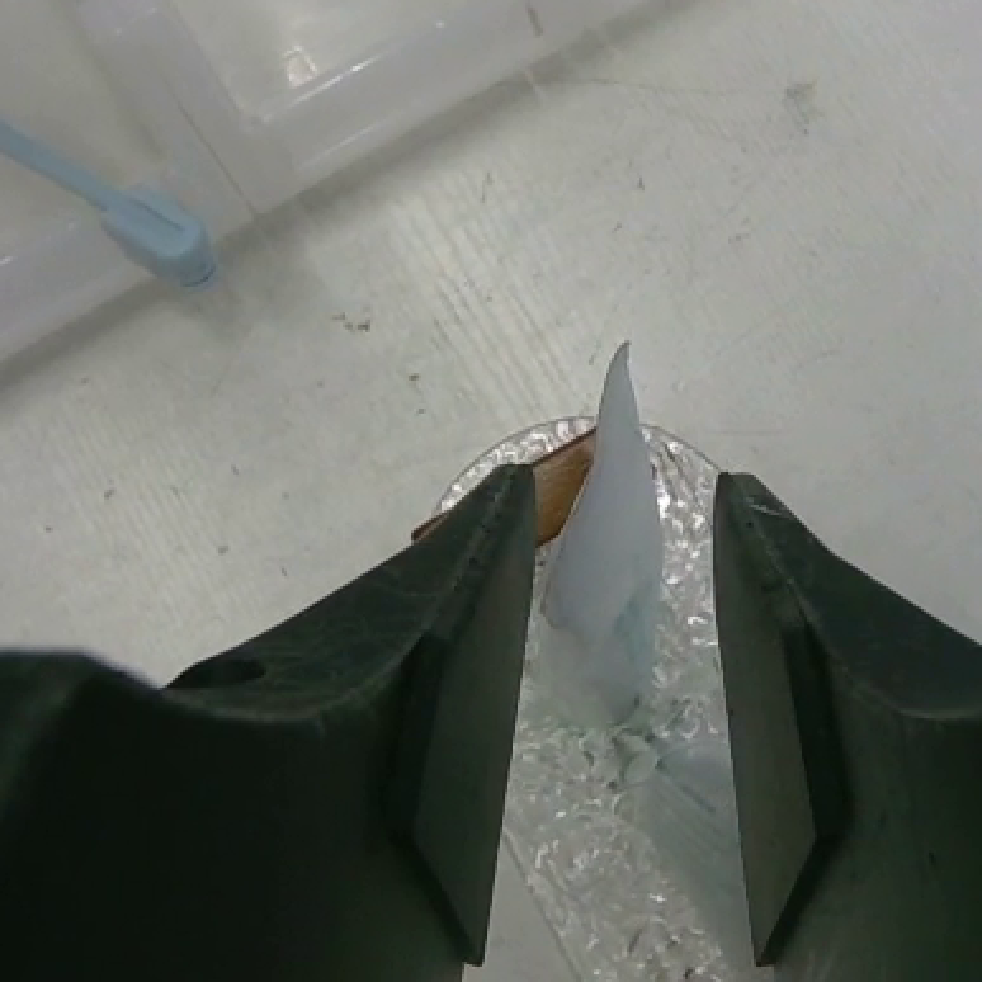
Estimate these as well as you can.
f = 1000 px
How much space is there between your fingertips and the sparkly oval tray at pixel (625, 843)?
A. 20.6 centimeters
B. 41.1 centimeters
Answer: A. 20.6 centimeters
